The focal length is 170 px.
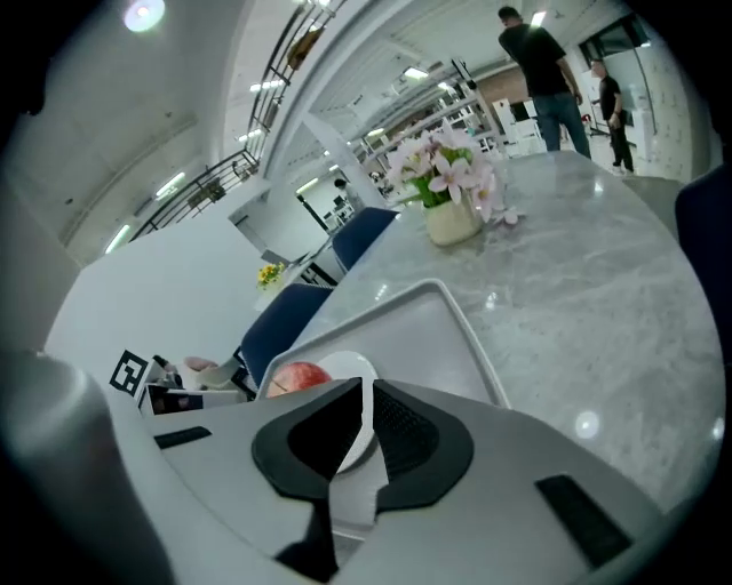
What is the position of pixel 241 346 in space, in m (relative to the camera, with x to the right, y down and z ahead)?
(-0.371, 0.147, 0.438)

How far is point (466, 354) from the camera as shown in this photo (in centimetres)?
14.7

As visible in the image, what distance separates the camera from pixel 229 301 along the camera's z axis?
1.953 meters

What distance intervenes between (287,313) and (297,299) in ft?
0.180

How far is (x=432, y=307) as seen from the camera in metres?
0.210

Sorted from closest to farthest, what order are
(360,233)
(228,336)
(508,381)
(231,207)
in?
1. (508,381)
2. (360,233)
3. (228,336)
4. (231,207)

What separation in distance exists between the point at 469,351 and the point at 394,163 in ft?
1.044

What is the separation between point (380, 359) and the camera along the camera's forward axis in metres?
0.208

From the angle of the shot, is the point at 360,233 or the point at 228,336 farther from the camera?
the point at 228,336

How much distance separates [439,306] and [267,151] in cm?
435.1

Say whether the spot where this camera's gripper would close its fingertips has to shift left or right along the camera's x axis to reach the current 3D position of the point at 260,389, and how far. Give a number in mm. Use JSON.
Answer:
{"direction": "left", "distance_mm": 214}

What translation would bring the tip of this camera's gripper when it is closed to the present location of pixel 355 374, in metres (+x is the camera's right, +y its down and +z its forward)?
(-0.008, 0.045, 0.103)

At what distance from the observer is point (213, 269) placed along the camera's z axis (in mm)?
1859

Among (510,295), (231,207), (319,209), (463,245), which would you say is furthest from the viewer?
(319,209)

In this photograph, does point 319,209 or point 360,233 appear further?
point 319,209

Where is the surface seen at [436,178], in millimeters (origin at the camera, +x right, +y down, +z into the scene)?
(99, -171, 211)

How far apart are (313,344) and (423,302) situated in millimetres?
209

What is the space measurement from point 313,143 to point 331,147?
77.59 inches

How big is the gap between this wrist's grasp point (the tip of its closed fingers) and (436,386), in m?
0.087

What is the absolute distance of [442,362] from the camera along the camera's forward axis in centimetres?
15.8

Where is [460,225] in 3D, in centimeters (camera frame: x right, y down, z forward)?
(15.9, -12.3, 26.3)

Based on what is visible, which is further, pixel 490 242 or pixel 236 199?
pixel 236 199

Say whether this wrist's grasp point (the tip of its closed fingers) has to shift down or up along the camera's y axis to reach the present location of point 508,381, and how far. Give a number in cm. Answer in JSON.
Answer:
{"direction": "down", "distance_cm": 2.2}

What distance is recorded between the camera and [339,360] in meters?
0.238

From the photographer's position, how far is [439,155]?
198mm

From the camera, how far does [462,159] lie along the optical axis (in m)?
0.185

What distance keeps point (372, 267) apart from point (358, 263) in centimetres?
9.3
